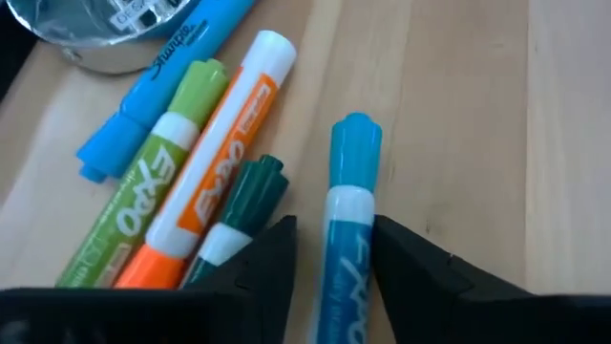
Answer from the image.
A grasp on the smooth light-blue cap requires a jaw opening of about 0.6 inches.
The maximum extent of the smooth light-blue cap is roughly 0.9 inches.
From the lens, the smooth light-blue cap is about 3.4 inches away.
